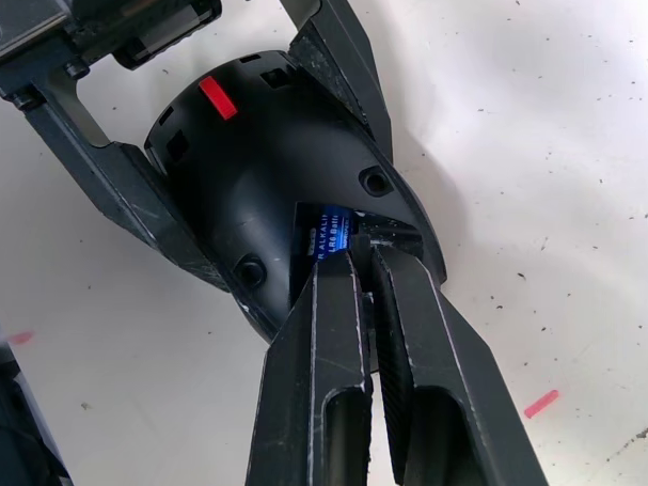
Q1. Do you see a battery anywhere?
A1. yes

